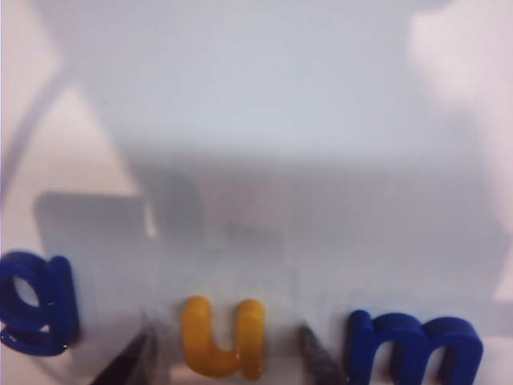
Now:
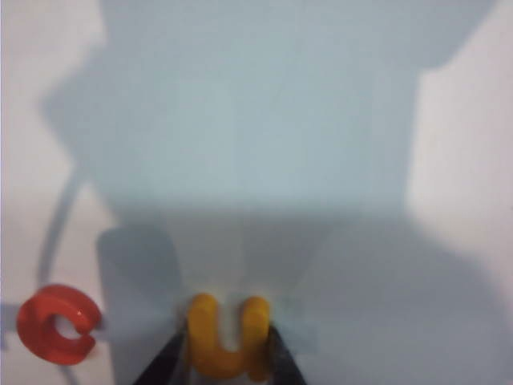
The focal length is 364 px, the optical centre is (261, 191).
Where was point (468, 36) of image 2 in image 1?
out of view
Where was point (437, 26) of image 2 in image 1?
out of view
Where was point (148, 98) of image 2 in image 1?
out of view
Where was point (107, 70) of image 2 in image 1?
out of view
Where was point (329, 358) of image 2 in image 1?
out of view
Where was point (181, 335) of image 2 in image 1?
on the gripper
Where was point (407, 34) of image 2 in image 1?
out of view
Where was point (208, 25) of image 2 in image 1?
out of view
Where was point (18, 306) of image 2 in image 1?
out of view
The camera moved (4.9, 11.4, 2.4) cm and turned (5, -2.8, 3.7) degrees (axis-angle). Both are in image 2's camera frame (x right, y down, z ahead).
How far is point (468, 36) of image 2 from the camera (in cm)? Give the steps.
Same point in image 1: out of view, so can't triangulate
Estimated depth ≈ 7.5 cm
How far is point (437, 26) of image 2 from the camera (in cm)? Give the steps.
Same point in image 1: out of view, so can't triangulate
Estimated depth ≈ 7.5 cm
